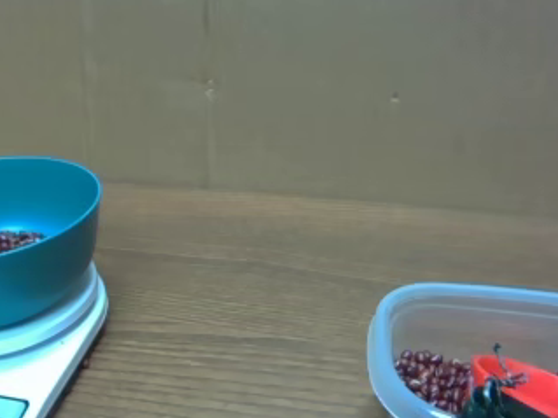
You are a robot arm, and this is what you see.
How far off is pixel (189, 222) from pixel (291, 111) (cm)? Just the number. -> 16.0
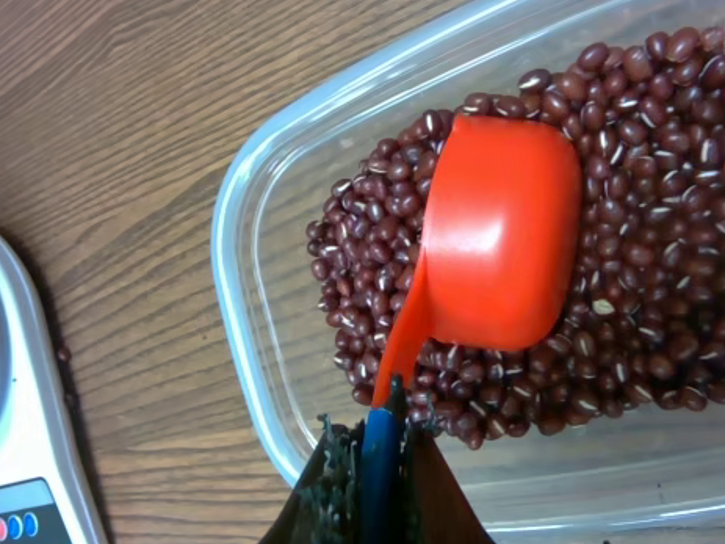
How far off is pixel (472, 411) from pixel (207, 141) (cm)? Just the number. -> 17.5
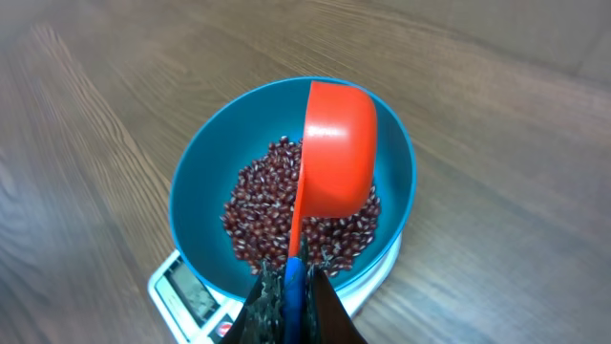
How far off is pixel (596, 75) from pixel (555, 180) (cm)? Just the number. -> 13.0
